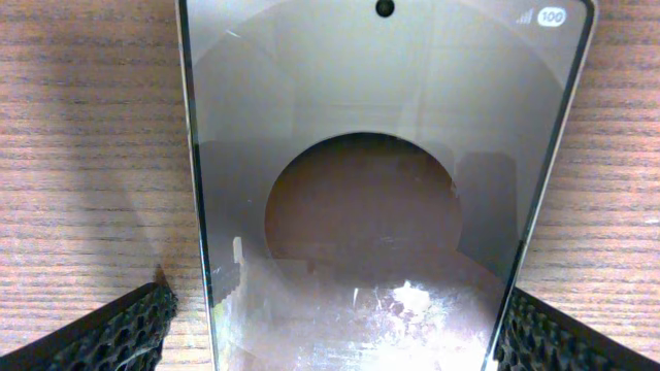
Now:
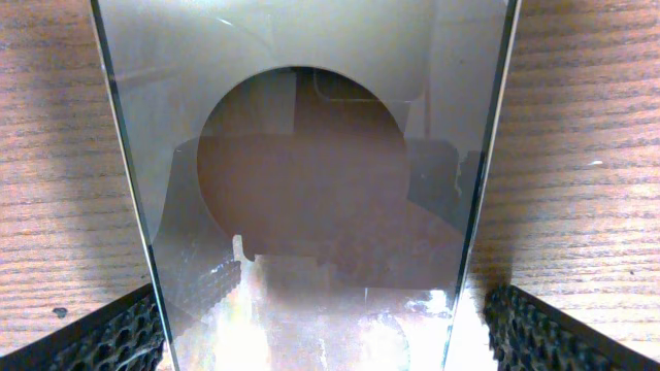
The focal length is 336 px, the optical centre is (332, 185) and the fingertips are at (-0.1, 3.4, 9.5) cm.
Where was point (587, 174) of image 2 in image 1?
[642, 230]
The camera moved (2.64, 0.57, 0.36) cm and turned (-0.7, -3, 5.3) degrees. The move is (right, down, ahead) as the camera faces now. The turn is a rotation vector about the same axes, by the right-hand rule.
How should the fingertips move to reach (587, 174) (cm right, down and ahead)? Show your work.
Same point in image 1: (642, 230)
Lens distortion: small
Without the rotation = (642, 230) rotated by (0.7, 3, -5.3) degrees = (679, 197)
Shift in x = 679 − 587 = 92 px
Pixels from centre = 679 − 332 = 347 px
Depth = (focal length × move right − pixels from centre × move ahead) / shift = (336 × 2.64 − 347 × 0.36) / 92 = (887.04 − 124.92) / 92 = 762.12 / 92 = 8.3 cm
Right of the camera = (x − centre x) × depth / focal length = (587 − 332) × 8.3 / 336 = 6.3 cm
Down from the camera = (y − centre y) × depth / focal length = (174 − 185) × 8.3 / 336 = -0.3 cm
Offset = (right, down, depth) − fingertips = (6.3, -0.3, 8.3) − (-0.1, 3.4, 9.5) = (6.4, -3.7, -1.2) cm
Between the fingers? no
